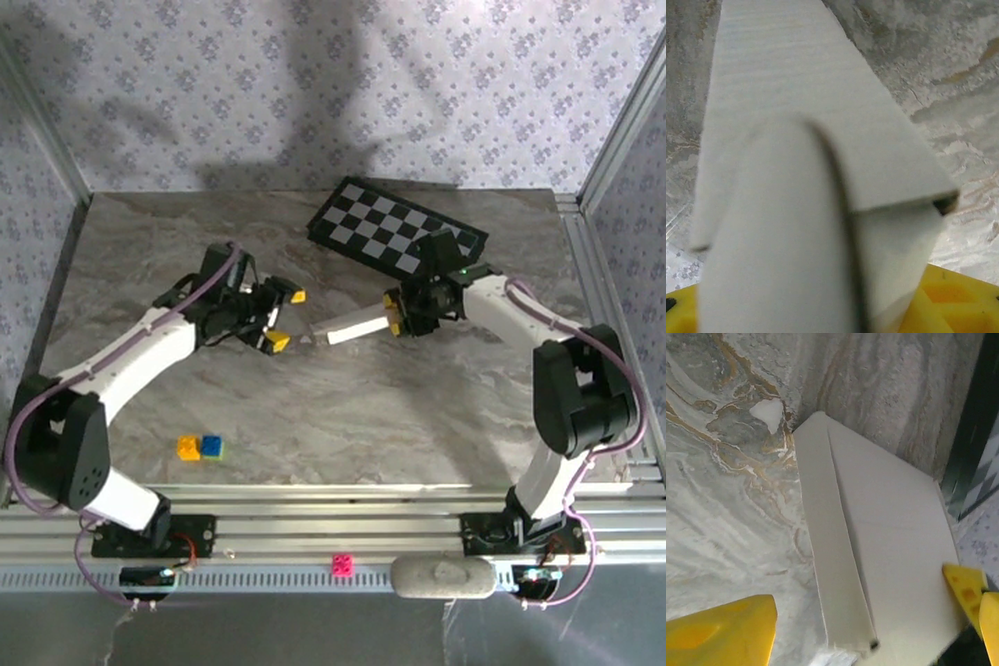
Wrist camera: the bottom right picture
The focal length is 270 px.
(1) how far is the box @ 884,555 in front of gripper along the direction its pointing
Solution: 7.0 centimeters
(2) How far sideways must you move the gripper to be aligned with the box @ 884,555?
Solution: right: 0.9 centimeters
